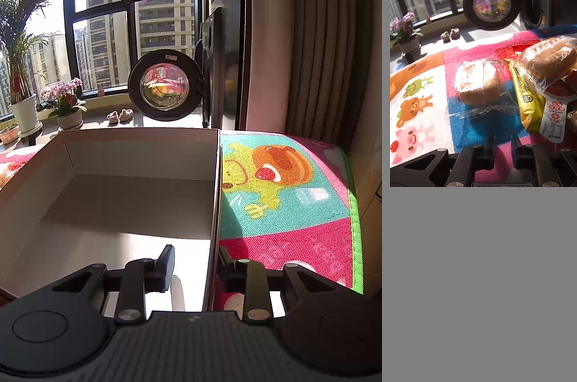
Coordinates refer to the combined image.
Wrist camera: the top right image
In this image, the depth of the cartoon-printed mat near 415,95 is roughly 25.9 cm.
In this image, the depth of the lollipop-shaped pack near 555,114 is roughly 15.7 cm.
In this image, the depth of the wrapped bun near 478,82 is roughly 19.6 cm.
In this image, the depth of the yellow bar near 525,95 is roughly 18.1 cm.
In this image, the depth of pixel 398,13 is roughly 190.7 cm.
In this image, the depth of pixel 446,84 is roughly 26.0 cm.
